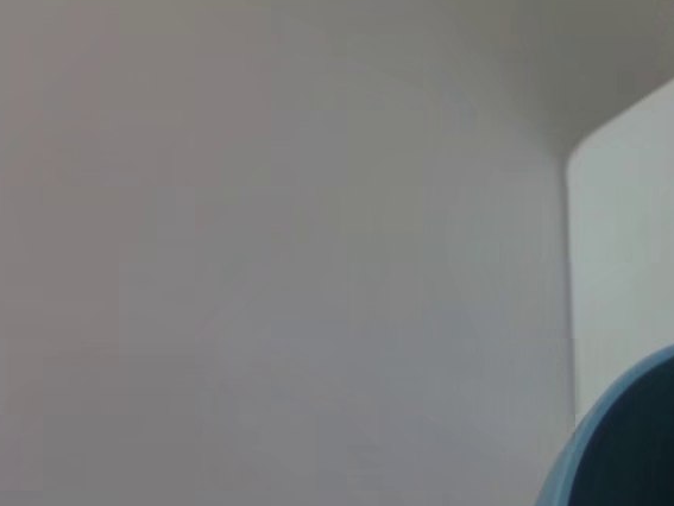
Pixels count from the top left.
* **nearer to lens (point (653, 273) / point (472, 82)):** point (653, 273)
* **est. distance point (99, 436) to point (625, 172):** 46.3 cm
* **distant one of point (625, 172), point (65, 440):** point (625, 172)
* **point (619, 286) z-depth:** 53.5 cm
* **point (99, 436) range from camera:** 31.6 cm
